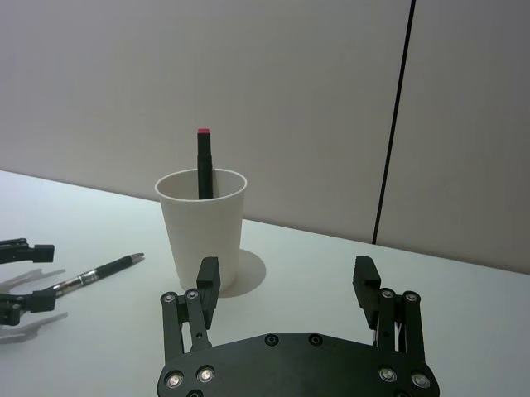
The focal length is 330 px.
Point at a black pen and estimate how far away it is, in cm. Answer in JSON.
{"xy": [85, 279], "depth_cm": 34.5}
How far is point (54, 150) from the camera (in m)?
0.60
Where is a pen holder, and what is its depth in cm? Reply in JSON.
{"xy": [203, 227], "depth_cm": 29.0}
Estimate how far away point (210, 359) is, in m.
0.11
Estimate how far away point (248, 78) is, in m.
0.41
